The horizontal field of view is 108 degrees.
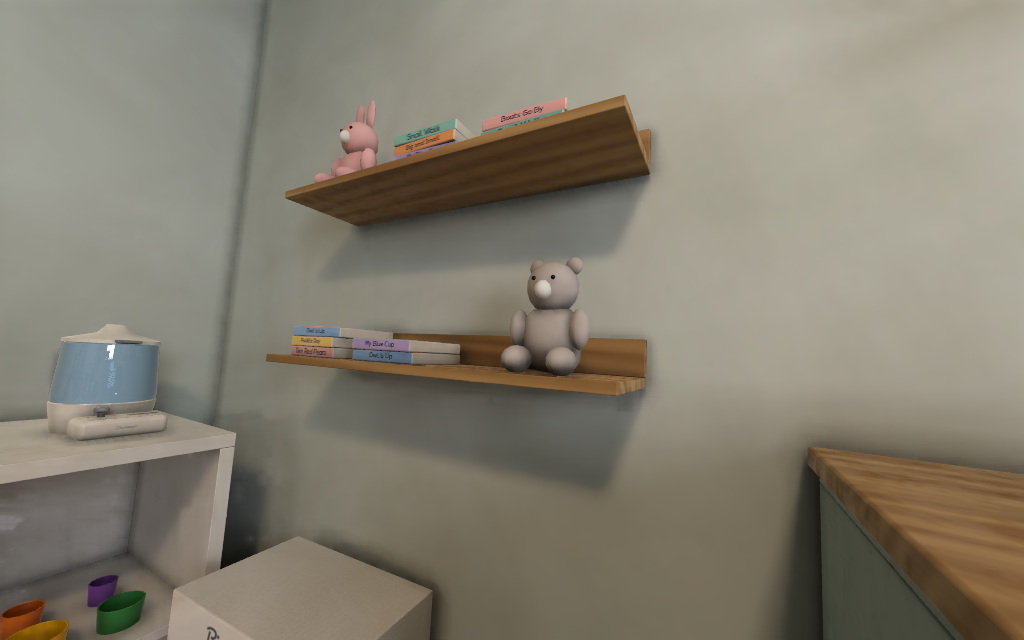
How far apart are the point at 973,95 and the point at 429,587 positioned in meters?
1.113

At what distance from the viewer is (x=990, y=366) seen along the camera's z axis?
0.417 m

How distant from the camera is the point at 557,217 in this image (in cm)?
69.7

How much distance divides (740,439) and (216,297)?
58.49 inches

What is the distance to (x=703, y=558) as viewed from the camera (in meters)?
0.528

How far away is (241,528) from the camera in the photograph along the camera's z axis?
107.9 centimetres

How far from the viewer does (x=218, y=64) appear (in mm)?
1230

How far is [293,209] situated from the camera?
1.128 m

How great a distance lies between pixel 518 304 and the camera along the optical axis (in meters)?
0.717

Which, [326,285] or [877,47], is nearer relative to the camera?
[877,47]

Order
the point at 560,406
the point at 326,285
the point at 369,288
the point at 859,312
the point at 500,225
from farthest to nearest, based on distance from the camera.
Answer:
the point at 326,285 > the point at 369,288 > the point at 500,225 > the point at 560,406 > the point at 859,312

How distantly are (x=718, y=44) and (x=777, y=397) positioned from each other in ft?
1.799

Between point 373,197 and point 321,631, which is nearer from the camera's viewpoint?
point 321,631

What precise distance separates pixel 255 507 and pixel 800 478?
4.198ft

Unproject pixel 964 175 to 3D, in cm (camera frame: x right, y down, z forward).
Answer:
(53.5, -17.1, 44.3)

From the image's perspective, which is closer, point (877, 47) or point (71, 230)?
point (877, 47)

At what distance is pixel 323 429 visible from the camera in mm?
952

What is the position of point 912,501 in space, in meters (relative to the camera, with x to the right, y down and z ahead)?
(0.303, 0.138, 0.284)

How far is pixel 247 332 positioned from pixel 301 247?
34.7 cm

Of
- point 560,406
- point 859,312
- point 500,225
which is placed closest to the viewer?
point 859,312

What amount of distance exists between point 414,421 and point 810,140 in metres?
0.834

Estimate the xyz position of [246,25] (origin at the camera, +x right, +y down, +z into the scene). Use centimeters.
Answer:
(-92.3, -102.4, 130.2)

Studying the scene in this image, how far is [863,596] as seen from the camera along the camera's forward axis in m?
0.323
